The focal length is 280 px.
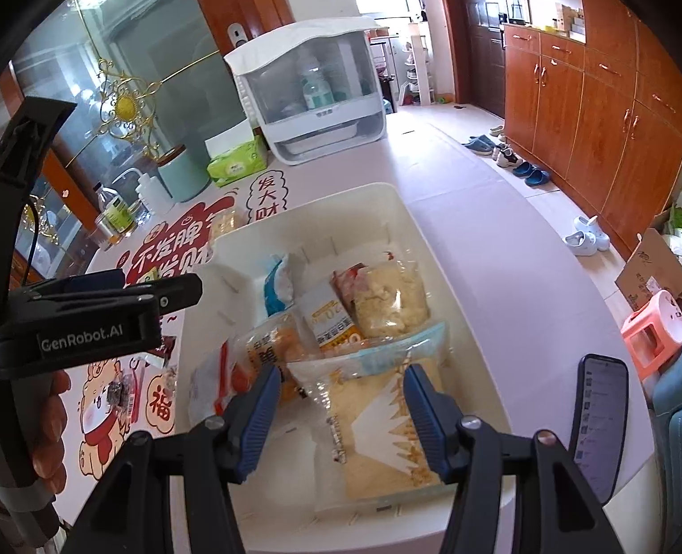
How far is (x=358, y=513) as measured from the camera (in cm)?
16.9

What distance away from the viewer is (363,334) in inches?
9.93

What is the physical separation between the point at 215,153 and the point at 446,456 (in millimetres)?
704

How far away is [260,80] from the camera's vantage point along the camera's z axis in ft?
1.293

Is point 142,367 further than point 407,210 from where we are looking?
Yes

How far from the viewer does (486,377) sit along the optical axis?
14.8 cm

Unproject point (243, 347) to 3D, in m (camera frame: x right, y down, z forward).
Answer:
(-0.097, 0.069, 0.251)

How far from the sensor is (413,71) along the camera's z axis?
7.629ft

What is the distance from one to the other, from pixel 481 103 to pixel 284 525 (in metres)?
3.421

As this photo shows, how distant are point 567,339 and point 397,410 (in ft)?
0.691

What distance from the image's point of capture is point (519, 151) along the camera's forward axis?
156.5 centimetres

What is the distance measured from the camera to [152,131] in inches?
21.20

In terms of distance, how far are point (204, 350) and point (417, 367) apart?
0.225m

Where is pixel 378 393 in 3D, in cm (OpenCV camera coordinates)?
(2.7, 8.4, 18.4)

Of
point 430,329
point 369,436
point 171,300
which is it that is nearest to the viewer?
point 171,300

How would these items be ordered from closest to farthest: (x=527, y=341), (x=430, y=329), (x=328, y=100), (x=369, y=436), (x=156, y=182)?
(x=369, y=436) → (x=430, y=329) → (x=527, y=341) → (x=328, y=100) → (x=156, y=182)

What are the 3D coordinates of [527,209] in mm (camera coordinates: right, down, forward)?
(281, -108, 336)

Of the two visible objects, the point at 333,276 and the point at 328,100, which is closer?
the point at 333,276

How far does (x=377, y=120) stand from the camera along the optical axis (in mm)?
503

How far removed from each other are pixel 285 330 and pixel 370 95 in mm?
469

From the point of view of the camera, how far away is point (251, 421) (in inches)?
3.06

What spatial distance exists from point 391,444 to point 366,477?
33 mm

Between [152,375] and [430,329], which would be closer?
[430,329]
